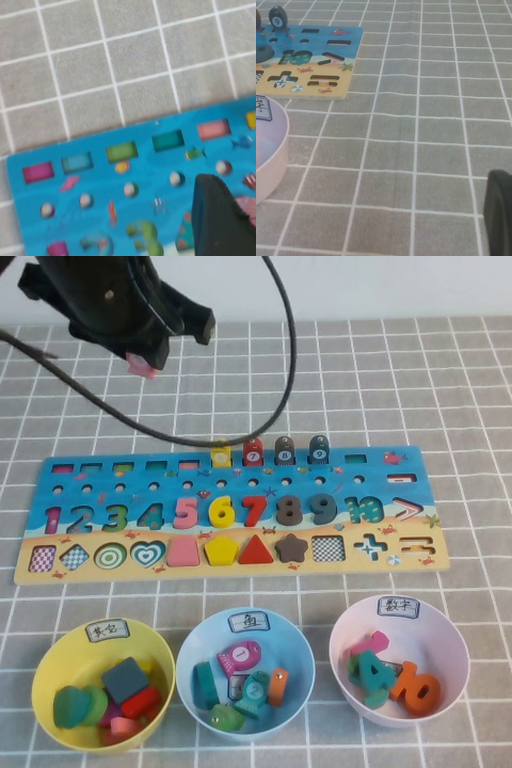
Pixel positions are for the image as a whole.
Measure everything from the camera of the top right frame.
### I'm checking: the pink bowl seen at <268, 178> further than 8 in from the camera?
Yes.

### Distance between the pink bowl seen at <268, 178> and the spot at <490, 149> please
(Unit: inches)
7.9 in.

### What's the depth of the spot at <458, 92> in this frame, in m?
0.381 m.

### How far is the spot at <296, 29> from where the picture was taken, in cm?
51.7 cm.

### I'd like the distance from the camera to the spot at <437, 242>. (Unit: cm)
23.8 cm.

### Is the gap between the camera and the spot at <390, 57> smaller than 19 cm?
No.

